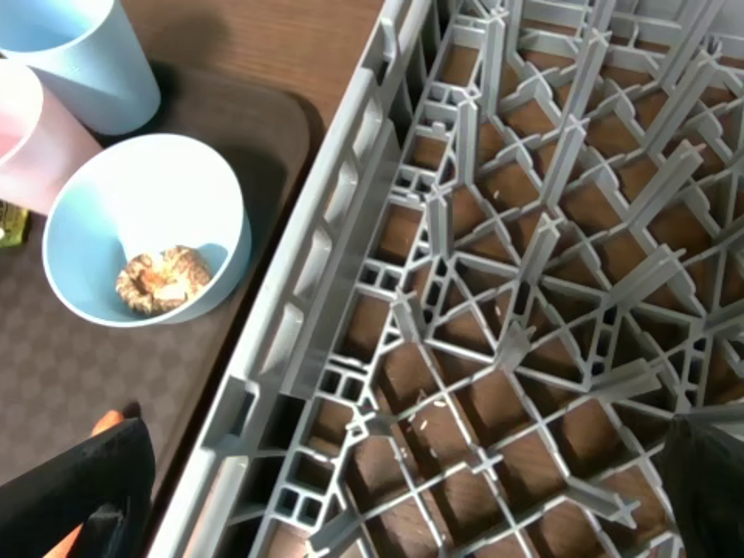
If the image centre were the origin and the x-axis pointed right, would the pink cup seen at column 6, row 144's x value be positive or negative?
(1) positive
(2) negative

2

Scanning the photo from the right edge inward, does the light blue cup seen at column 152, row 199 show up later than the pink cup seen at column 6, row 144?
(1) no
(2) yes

1

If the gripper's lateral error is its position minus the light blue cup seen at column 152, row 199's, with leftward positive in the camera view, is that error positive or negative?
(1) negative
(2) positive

1

